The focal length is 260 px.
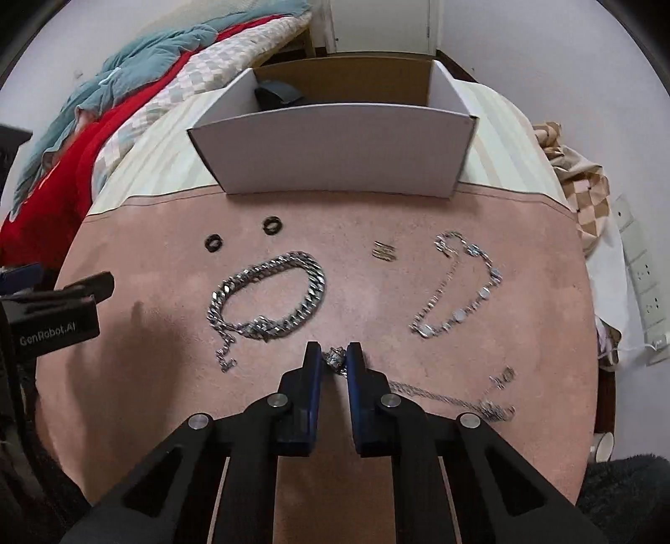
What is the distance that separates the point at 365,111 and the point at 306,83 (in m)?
0.134

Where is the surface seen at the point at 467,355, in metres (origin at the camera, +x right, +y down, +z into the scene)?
(0.073, 0.039, 0.123)

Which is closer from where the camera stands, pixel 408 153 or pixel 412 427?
pixel 412 427

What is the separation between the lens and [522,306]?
5.11 inches

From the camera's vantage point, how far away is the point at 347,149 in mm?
144

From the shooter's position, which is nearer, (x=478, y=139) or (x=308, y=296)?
(x=308, y=296)

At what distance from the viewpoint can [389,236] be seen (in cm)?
15.9

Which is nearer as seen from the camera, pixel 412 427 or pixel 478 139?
pixel 412 427

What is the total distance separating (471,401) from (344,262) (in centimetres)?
10.9

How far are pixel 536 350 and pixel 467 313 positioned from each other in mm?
55

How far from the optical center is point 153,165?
244 mm

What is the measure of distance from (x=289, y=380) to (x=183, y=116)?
1.417 feet

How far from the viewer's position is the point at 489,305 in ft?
0.437

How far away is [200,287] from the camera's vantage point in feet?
0.522

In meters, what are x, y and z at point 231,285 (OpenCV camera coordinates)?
(-0.064, 0.000, 0.155)

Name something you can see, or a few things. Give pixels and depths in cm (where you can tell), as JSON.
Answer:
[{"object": "open white cardboard box", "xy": [335, 155], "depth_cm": 14.9}, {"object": "thin silver necklace", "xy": [452, 402]}, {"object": "wall socket strip", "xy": [641, 272]}, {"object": "disc-link chain", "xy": [461, 285]}, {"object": "pink mat", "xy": [168, 377], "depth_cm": 13.4}, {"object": "thick silver chain", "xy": [268, 293]}]

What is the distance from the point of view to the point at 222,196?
0.194m

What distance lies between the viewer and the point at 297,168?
0.536 feet
